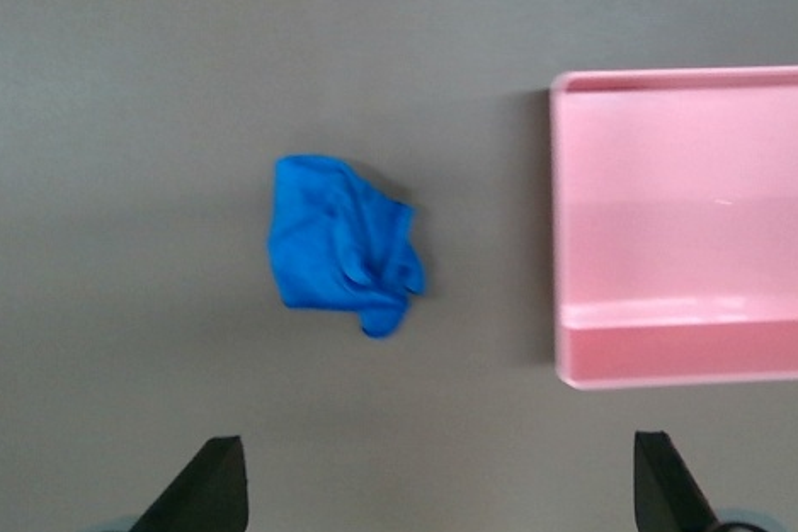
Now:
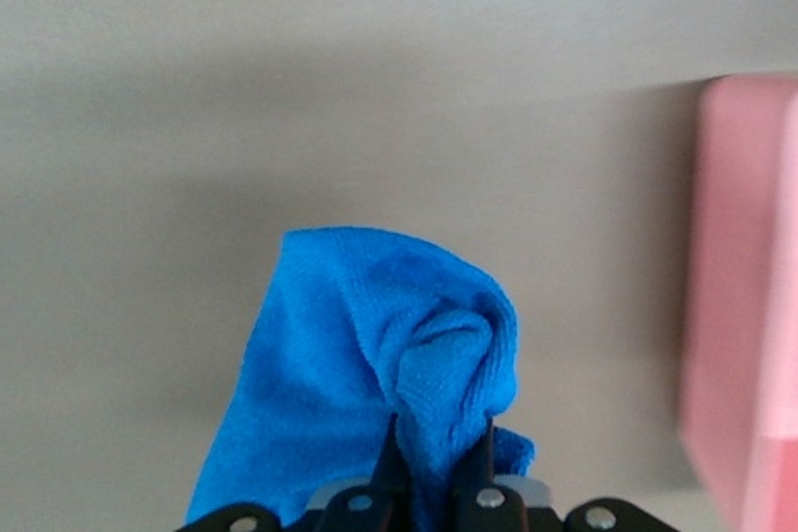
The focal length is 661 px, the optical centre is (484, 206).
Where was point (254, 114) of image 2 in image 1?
[298, 103]
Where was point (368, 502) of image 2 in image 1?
on the gripper
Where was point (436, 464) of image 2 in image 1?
moved
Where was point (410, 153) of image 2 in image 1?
[383, 125]
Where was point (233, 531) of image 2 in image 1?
on the gripper
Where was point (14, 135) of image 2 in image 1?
[174, 114]
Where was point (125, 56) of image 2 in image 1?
[233, 72]
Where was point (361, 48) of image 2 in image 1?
[356, 67]
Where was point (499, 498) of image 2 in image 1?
on the gripper
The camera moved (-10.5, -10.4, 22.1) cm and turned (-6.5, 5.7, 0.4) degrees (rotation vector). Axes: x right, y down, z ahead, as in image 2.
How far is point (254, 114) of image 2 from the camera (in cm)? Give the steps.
Match in image 1: (298, 103)
Lens distortion: small
Corrected for the turn = (298, 103) rotated by (6.5, -5.7, -0.4) degrees = (218, 21)
Shift in y = 21 - 114 = -93 px
Pixels from centre = 21 - 206 = -185 px
Depth = (focal length × move down - pixels from centre × move ahead) / shift = (661 × (-10.4) - (-185) × 22.1) / (-93) = (-6874.4 - (-4088.5)) / (-93) = -2785.9 / (-93) = 30.0 cm
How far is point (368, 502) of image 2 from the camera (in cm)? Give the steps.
Match in image 1: it moves with the camera, so can't triangulate
Depth by eye ≈ 11.6 cm
